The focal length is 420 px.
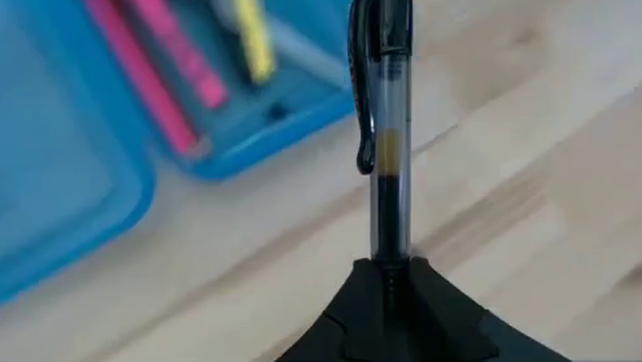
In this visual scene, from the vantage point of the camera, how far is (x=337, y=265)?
0.797 ft

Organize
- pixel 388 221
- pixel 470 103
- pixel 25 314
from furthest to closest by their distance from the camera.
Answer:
1. pixel 470 103
2. pixel 25 314
3. pixel 388 221

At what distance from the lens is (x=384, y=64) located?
91 millimetres

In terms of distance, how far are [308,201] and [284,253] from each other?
3.3 centimetres

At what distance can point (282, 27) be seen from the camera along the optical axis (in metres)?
0.27

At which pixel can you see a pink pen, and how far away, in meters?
(165, 25), 0.251 meters

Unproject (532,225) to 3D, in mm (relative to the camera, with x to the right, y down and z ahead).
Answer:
(137, 28, 263)

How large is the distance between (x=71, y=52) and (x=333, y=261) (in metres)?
0.20

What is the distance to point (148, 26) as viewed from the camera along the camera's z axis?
0.25 meters

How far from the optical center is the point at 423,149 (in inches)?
10.54

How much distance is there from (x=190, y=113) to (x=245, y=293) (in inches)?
4.21

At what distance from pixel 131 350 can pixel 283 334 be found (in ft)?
0.26

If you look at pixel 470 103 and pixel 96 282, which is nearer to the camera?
pixel 96 282

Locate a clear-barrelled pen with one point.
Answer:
(381,117)

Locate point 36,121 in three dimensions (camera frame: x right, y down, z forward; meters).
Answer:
(-0.159, -0.033, 0.246)

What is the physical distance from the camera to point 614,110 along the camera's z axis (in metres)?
0.29

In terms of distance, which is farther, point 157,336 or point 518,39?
point 518,39

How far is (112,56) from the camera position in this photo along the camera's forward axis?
25.3 centimetres

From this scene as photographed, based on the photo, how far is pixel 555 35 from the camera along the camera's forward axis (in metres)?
0.30
